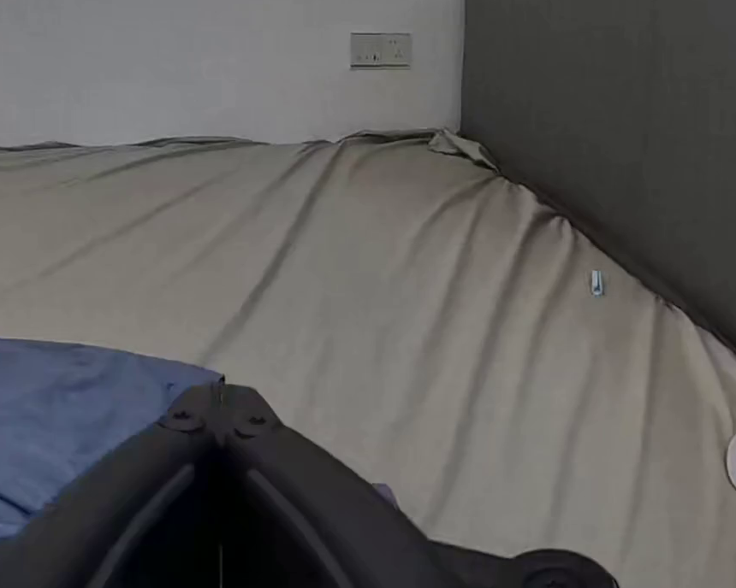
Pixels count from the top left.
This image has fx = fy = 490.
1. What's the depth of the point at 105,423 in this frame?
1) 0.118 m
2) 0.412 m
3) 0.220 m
2
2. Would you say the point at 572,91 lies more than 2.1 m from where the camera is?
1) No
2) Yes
1
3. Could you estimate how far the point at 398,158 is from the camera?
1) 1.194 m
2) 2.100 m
1
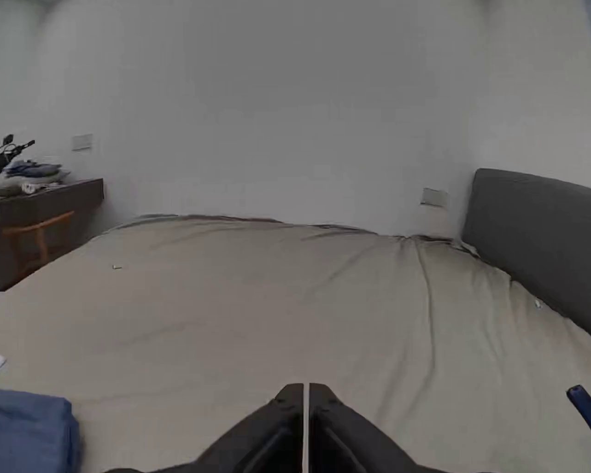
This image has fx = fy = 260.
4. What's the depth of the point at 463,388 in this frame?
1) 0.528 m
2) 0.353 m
2
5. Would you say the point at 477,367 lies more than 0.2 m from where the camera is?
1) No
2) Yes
2
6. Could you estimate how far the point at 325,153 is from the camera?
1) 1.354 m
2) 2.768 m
1
